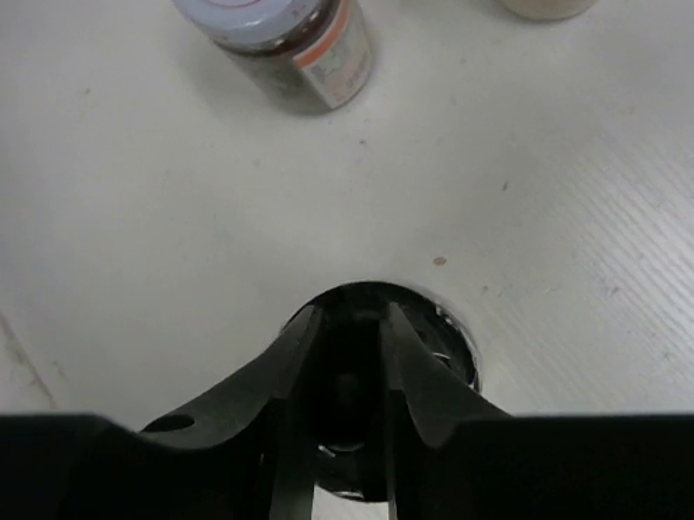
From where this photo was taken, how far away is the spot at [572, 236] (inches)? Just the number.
9.7
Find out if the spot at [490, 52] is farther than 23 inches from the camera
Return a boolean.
False
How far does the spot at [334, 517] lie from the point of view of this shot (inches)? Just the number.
10.4
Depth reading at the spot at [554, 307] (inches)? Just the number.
9.7
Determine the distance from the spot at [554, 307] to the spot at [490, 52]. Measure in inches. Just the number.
4.9
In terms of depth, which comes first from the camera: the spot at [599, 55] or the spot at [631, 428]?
spot at [631, 428]
